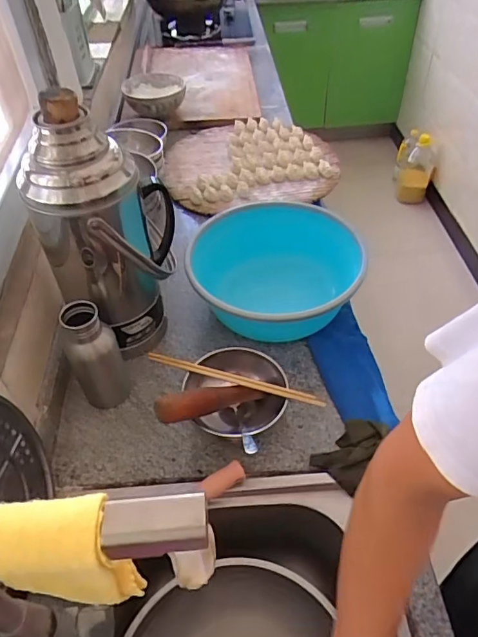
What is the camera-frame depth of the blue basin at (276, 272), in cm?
82.9
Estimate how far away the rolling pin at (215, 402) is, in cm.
63.8
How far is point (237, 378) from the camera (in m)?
0.66
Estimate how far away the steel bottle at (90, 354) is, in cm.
68.5
